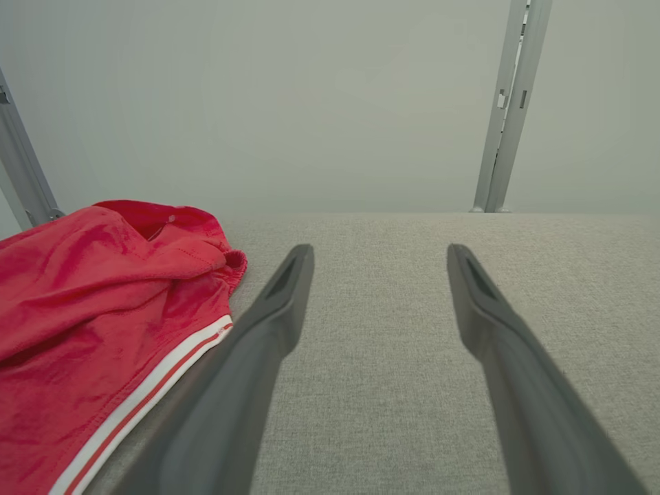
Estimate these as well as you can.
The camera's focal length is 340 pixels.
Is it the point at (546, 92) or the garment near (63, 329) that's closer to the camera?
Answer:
The garment near (63, 329).
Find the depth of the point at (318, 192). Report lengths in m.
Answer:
0.752 metres.
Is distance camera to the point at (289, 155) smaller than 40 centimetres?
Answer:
No.
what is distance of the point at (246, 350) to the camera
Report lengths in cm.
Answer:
7.2 centimetres.
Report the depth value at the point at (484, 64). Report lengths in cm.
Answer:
59.6 centimetres.
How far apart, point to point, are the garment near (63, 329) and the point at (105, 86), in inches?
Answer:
25.3 inches.
